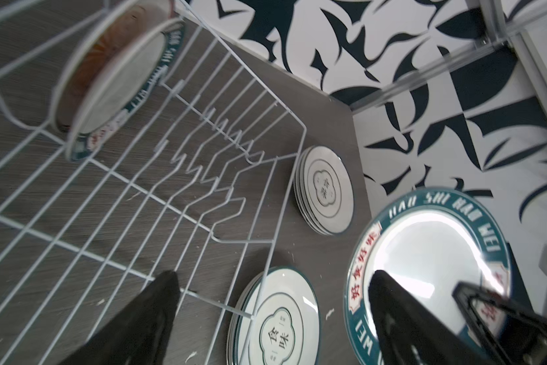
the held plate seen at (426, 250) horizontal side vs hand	Right
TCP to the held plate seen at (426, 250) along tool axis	0.097 metres
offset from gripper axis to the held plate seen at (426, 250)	0.157 metres right, then 0.088 metres down
